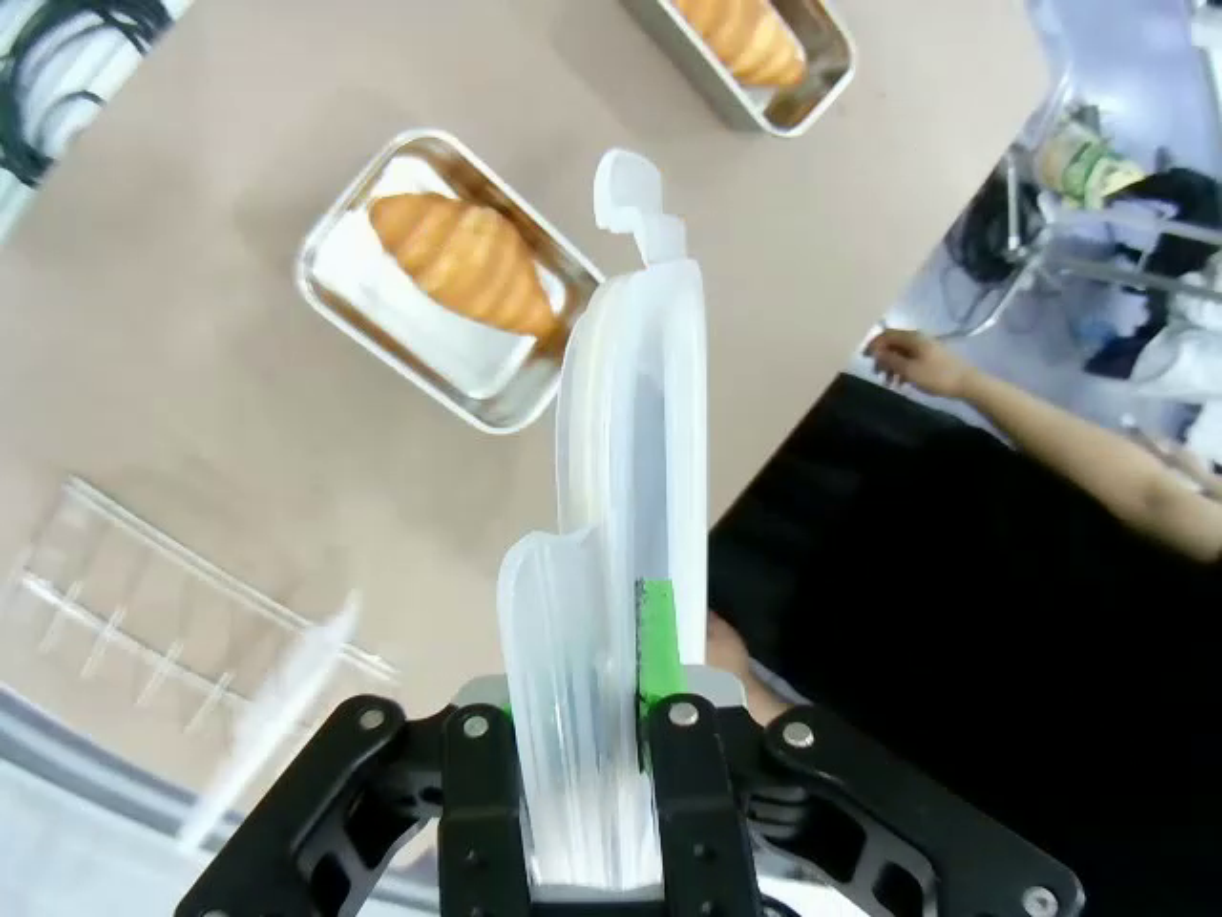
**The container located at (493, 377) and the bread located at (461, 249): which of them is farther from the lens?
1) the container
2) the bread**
1

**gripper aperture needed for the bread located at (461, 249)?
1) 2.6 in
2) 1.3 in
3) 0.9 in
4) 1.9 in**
1

